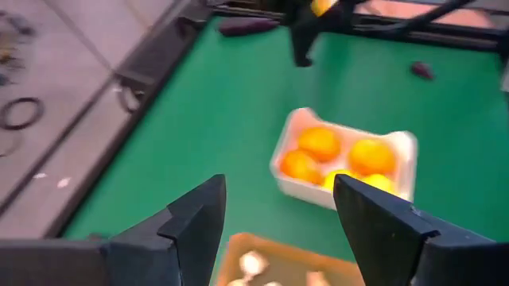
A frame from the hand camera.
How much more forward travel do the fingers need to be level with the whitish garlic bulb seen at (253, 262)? 19.3 centimeters
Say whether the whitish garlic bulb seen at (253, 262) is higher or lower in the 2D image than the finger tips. Lower
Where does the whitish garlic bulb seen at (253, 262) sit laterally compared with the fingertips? Left: 1.6 centimeters
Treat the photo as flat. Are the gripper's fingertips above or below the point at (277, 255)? Above
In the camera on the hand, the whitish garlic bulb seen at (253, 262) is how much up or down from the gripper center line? Down: 22.9 centimeters
